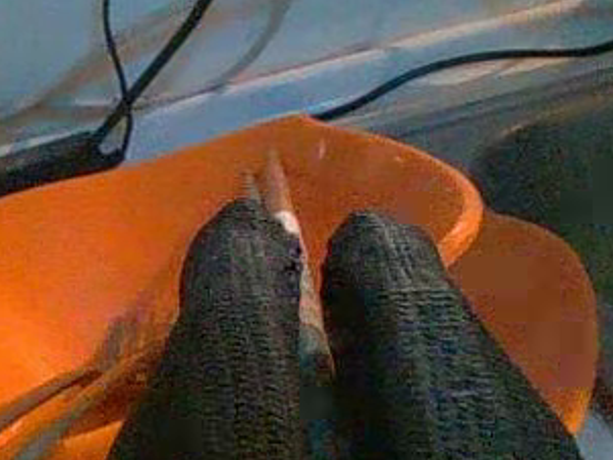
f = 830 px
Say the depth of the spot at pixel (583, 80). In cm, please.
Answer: about 50.0cm
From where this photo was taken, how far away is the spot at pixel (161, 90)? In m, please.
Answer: about 0.526m
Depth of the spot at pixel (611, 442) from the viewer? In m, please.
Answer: about 0.213m
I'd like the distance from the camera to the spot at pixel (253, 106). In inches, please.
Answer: about 20.9in
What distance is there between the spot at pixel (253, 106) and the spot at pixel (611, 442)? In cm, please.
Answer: about 36.3cm
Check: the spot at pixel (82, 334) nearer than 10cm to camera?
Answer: no
